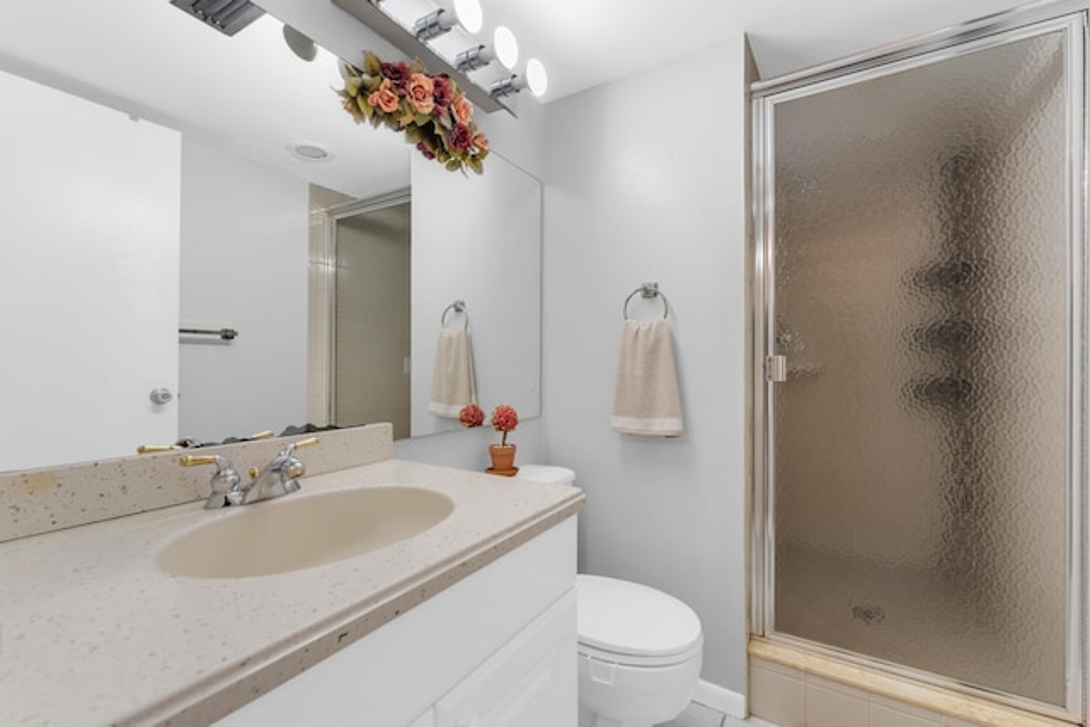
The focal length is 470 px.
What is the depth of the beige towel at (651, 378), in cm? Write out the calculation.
Edge pixels: (649, 319), (648, 436)
Real size ≈ 39.5 cm
Apparent size = √((649 − 648)² + (436 − 319)²) = 117 px
Depth = focal length × real size / apparent size = 470 × 39.5 / 117 = 158.7 cm
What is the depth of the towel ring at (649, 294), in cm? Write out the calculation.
Edge pixels: (622, 305), (669, 305)
Real size ≈ 16.2 cm
Apparent size = 669 − 622 = 47 px
Depth = focal length × real size / apparent size = 470 × 16.2 / 47 = 162.0 cm
